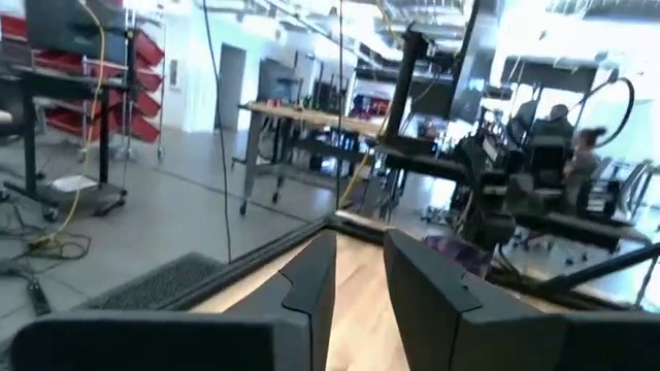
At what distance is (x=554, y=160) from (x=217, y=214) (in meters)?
2.85

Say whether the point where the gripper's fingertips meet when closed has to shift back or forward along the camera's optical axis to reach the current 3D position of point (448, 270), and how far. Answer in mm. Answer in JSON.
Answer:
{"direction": "back", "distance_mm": 35}

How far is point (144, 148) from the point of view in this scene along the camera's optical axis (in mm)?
4706

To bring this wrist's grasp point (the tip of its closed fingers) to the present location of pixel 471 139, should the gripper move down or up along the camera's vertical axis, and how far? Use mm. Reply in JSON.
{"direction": "up", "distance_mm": 147}

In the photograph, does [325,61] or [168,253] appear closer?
[168,253]

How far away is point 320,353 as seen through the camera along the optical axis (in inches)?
2.78

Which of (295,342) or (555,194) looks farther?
(555,194)

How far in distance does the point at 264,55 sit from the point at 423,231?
4.04m

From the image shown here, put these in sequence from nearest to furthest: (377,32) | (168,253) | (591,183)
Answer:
1. (591,183)
2. (168,253)
3. (377,32)

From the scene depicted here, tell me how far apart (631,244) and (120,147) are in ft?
15.57

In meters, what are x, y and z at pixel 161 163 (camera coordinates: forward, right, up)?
(4.312, -2.225, 0.333)

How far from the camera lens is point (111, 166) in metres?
3.82

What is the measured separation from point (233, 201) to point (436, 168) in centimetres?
268.7

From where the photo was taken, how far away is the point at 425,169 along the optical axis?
3.544ft

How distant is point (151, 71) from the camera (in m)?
4.17

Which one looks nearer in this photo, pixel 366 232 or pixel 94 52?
pixel 366 232

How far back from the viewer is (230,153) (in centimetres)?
519.7

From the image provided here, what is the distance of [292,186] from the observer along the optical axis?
4.38 metres

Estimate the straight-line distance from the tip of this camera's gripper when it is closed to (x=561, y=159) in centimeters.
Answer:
53.0

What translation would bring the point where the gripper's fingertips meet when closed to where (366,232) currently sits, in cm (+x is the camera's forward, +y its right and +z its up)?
(74.9, 7.6, -9.2)

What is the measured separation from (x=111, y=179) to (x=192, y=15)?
10.370 feet

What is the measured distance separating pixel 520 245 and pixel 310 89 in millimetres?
3516

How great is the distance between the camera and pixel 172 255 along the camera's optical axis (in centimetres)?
218.0

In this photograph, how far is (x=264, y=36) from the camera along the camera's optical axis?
558.3 cm

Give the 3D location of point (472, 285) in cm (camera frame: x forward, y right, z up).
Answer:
(6.8, 2.8, -2.0)

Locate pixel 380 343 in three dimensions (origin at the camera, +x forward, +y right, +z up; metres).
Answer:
(0.473, 0.067, -0.220)

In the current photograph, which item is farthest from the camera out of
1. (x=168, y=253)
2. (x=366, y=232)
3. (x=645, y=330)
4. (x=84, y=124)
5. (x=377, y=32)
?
(x=377, y=32)
